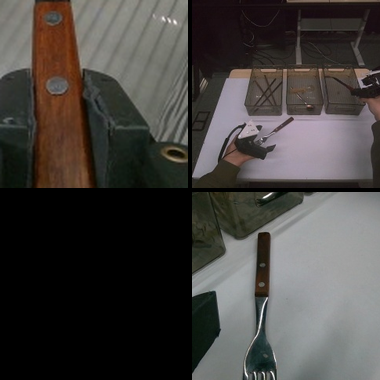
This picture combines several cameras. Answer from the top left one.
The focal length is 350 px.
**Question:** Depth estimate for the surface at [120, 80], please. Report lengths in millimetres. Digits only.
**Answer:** 214

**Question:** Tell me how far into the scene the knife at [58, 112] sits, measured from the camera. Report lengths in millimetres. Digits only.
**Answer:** 87

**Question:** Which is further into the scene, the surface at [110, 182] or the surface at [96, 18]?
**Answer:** surface at [96, 18]

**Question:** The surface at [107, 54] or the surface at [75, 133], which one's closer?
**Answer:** surface at [75, 133]

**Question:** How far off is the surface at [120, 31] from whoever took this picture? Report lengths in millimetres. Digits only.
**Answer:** 227

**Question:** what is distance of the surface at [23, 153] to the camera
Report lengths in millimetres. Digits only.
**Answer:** 73

